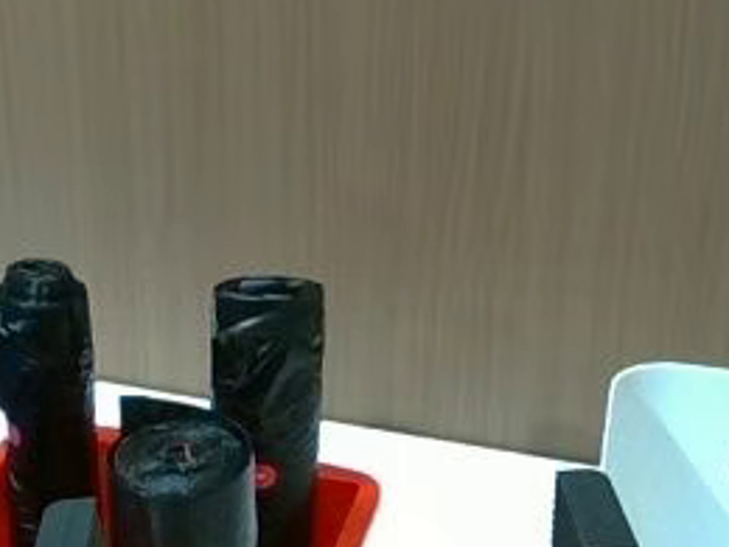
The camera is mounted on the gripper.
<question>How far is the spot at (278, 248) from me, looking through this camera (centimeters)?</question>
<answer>Depth: 63.2 cm.</answer>
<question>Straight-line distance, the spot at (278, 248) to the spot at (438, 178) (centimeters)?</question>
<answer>They're about 10.5 cm apart.</answer>
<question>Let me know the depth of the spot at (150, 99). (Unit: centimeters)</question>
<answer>It's roughly 61.6 cm from the lens.</answer>
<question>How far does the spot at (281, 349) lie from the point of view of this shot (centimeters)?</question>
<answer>43.3 cm or so.</answer>
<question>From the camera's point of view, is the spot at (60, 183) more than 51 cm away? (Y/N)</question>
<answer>Y</answer>
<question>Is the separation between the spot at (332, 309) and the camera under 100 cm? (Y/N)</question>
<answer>Y</answer>
